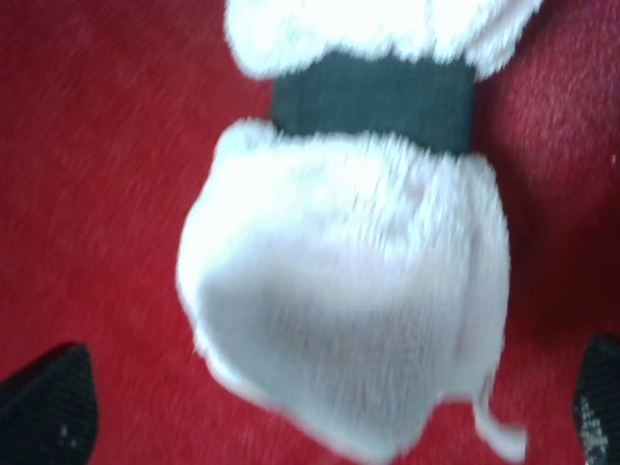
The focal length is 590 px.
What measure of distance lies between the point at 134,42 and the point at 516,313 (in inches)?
6.77

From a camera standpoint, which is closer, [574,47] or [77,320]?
[574,47]

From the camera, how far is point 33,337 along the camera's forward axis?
0.795 feet

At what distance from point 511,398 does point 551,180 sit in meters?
0.079

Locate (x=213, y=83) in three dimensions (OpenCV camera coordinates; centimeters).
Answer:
(-3.6, -5.4, 22.1)

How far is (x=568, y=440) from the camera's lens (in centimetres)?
21.1

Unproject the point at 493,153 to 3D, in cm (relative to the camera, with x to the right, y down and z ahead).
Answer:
(6.4, -2.6, 20.6)

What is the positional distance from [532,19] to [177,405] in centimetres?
19.2

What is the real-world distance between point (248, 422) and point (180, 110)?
0.123 meters

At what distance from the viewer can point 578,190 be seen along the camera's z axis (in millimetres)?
202

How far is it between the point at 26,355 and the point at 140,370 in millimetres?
49

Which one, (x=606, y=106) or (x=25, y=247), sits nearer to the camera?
(x=606, y=106)

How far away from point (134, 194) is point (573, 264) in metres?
0.163

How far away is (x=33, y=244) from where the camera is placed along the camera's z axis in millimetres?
239

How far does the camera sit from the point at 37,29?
0.753 ft

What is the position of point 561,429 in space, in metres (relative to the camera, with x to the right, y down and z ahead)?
(0.089, 0.071, 0.211)

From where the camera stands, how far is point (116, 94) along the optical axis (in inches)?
8.92

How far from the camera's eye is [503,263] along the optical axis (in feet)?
0.543

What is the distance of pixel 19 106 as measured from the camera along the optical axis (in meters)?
0.234

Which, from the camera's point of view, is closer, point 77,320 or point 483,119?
point 483,119

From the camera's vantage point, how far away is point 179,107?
22.4 centimetres
